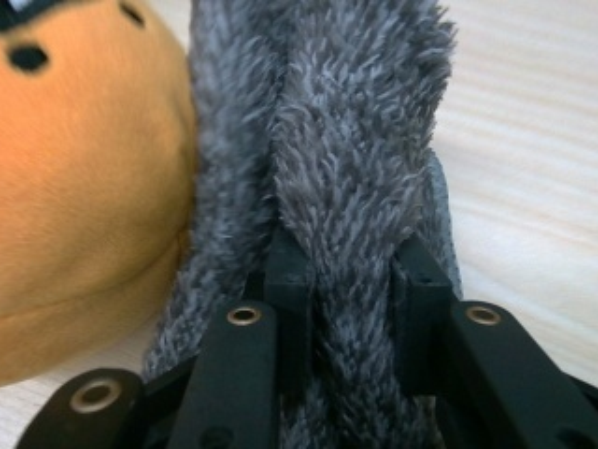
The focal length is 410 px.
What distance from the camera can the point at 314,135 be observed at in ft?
0.26

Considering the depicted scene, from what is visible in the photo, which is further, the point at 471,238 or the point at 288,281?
the point at 471,238

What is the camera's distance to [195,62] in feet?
0.27

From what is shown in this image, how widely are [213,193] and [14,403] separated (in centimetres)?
10.2

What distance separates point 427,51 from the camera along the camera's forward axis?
0.08 metres

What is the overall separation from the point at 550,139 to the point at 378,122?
0.419 feet

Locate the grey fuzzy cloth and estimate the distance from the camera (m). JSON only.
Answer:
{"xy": [329, 141], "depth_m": 0.079}

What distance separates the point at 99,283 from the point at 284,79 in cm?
6.7

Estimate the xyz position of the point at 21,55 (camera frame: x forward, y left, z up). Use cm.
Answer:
(8.3, 5.6, 3.4)

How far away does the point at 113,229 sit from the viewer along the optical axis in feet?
0.31

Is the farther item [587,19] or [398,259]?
[587,19]

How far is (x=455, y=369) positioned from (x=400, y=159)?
0.130 feet

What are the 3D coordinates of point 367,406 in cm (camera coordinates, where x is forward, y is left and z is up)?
(7.6, -1.3, -3.4)

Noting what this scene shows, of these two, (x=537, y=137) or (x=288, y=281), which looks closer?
(x=288, y=281)

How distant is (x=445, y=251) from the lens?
0.345 feet

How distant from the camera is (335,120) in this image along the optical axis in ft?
0.26

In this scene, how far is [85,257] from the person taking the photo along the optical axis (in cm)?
9.4

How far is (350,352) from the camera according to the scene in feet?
0.25
